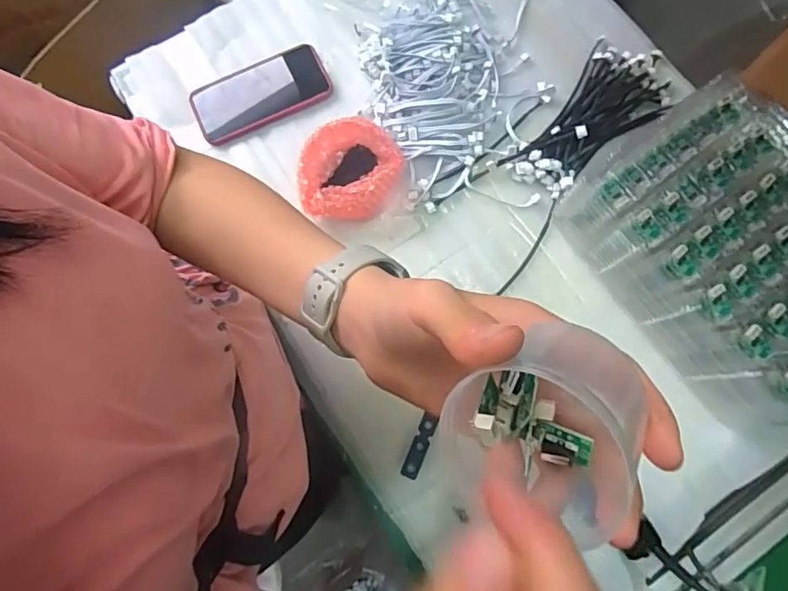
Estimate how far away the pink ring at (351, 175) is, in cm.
59.6
